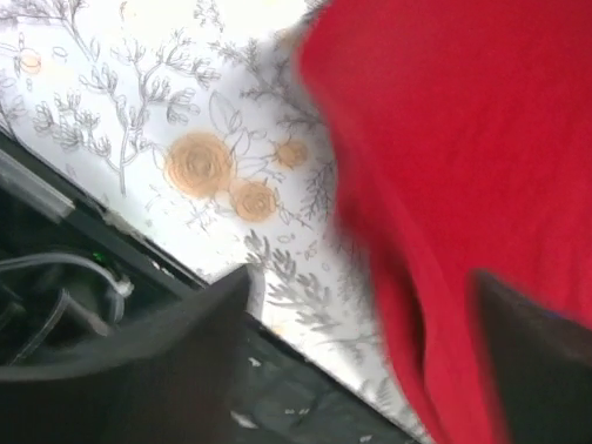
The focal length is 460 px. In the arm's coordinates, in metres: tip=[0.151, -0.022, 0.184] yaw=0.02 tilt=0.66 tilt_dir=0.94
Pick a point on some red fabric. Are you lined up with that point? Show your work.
Red fabric: pixel (532, 98)
Where the gripper would land, going straight down: (252, 163)
Error right in the image ≈ 0.213 m
Error up in the image ≈ 0.033 m
Image right, in the arm's axes = (cos(yaw), sin(yaw)) = (cos(0.02), sin(0.02)) = (1.000, 0.020)
Image up, in the arm's axes = (-sin(yaw), cos(yaw)) = (-0.020, 1.000)
Move = error right × image right + error up × image up = 0.213 × (1.000, 0.020) + 0.033 × (-0.020, 1.000) = (0.212, 0.037) m
Target = tip + move = (0.151, -0.022) + (0.212, 0.037) = (0.363, 0.015) m
Distance to move = √(0.212² + 0.037²) = 0.215 m
Lined up (within 0.02 m)? 0.215 ≥ 0.02, so no
